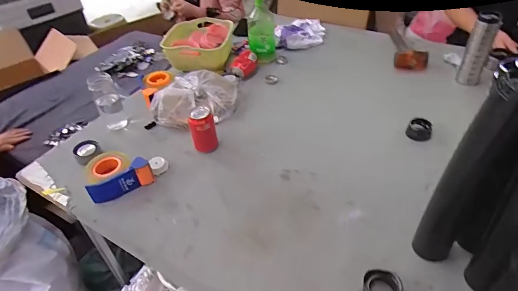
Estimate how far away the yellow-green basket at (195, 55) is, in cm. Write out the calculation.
Edge pixels: (159, 44), (232, 44)
Actual span ~ 24.9 cm
Span in pixels = 232 - 159 = 73 px
Focal length ~ 350 px
Depth = focal length * actual span / span in pixels = 350 * 24.9 / 73 = 119.4 cm
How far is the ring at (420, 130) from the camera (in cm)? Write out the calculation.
Edge pixels: (405, 129), (432, 129)
Actual span ~ 6.9 cm
Span in pixels = 432 - 405 = 27 px
Depth = focal length * actual span / span in pixels = 350 * 6.9 / 27 = 89.4 cm
